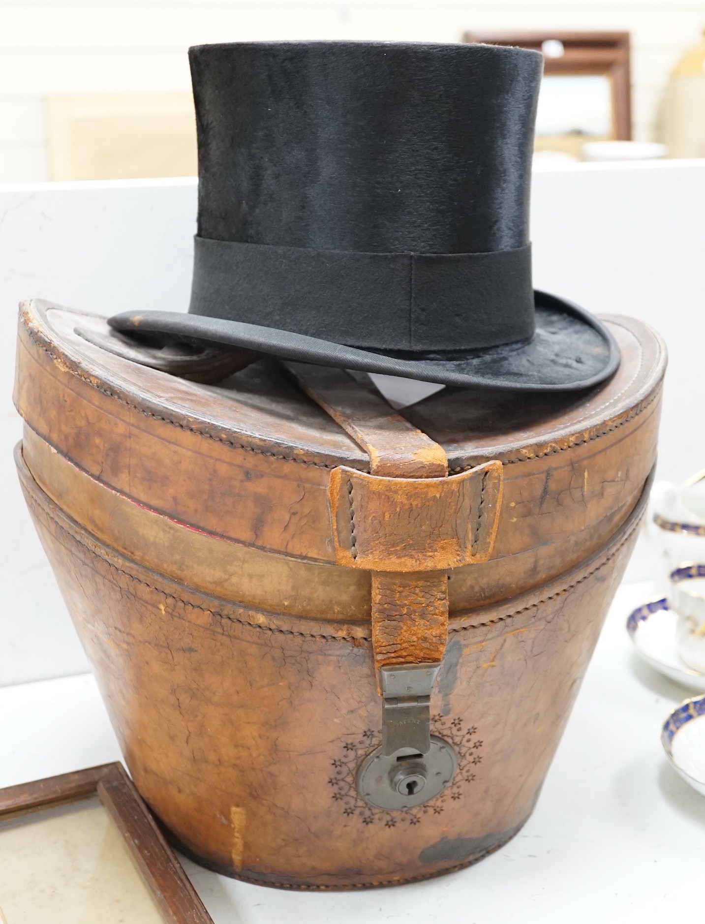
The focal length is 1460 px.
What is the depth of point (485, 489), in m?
0.72
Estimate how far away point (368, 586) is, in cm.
73.1
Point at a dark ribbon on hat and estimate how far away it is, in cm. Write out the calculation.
Location: (369, 295)
Opposite edges: (194, 281), (532, 306)
Span in the image = √((532 - 194)² + (306 - 281)²) = 339 px
Physical span ≈ 18.9 cm
Distance from the camera = focal length × physical span / span in the image = 1460 × 18.9 / 339 = 81.4 cm
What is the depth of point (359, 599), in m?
0.73
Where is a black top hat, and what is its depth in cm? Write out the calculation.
Location: (375, 215)
Opposite edges: (198, 112), (615, 355)
Span in the image = √((615 - 198)² + (355 - 112)²) = 483 px
Physical span ≈ 26.6 cm
Distance from the camera = focal length × physical span / span in the image = 1460 × 26.6 / 483 = 80.4 cm
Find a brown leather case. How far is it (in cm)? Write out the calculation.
Location: (330, 589)
Opposite edges: (44, 538), (598, 630)
Span in the image = √((598 - 44)² + (630 - 538)²) = 562 px
Physical span ≈ 29.3 cm
Distance from the camera = focal length × physical span / span in the image = 1460 × 29.3 / 562 = 76.1 cm
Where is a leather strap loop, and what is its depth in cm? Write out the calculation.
Location: (403, 518)
Opposite edges: (348, 374), (442, 657)
Span in the image = √((442 - 348)² + (657 - 374)²) = 298 px
Physical span ≈ 14.8 cm
Distance from the camera = focal length × physical span / span in the image = 1460 × 14.8 / 298 = 72.5 cm
